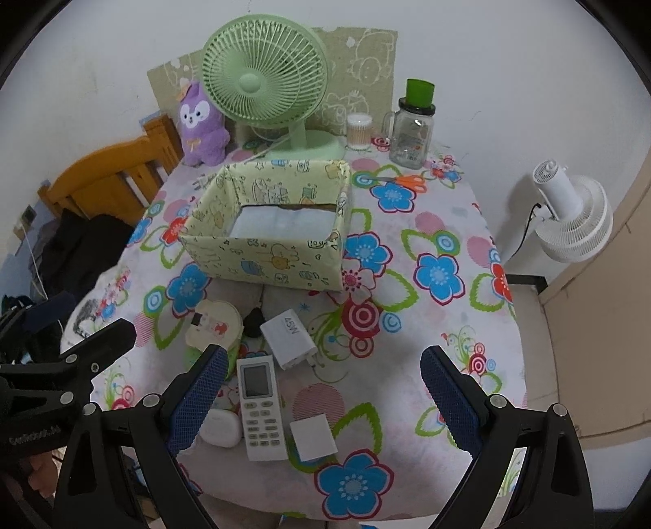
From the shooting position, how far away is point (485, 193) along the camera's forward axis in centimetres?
64.1

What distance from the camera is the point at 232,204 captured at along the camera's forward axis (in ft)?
1.222

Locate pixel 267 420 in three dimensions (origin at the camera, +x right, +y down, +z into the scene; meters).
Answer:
(-0.060, 0.151, 0.231)

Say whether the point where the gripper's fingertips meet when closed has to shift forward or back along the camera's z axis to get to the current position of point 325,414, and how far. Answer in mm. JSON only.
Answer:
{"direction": "forward", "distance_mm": 121}

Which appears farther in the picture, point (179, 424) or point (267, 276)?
point (267, 276)

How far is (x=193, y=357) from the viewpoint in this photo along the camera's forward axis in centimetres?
28.1

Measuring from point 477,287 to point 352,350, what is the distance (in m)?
0.208

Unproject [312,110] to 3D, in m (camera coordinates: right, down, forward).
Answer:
(-0.018, -0.270, 0.336)

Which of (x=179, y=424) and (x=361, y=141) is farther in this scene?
(x=361, y=141)

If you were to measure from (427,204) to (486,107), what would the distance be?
1.183ft

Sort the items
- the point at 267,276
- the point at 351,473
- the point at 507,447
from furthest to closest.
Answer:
the point at 267,276 > the point at 351,473 > the point at 507,447

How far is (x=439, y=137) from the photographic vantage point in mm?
520

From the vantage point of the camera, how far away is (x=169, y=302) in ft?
1.094

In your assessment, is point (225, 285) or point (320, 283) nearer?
point (320, 283)

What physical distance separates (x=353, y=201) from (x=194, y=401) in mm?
395

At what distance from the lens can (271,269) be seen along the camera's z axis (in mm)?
290

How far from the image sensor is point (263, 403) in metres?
0.241

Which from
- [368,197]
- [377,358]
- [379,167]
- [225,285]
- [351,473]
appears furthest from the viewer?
[379,167]

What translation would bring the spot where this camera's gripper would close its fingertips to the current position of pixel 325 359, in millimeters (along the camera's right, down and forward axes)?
(1, 59, 155)

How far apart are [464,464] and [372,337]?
0.206m

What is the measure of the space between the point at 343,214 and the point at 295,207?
156 millimetres

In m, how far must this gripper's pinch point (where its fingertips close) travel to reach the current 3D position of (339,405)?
0.165

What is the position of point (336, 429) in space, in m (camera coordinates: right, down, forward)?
(0.014, 0.166, 0.241)

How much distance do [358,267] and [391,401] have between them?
0.182m

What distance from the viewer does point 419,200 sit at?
1.355ft

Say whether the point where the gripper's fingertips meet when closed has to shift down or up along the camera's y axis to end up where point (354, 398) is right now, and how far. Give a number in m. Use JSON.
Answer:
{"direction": "down", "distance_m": 0.099}

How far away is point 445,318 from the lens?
29.8cm
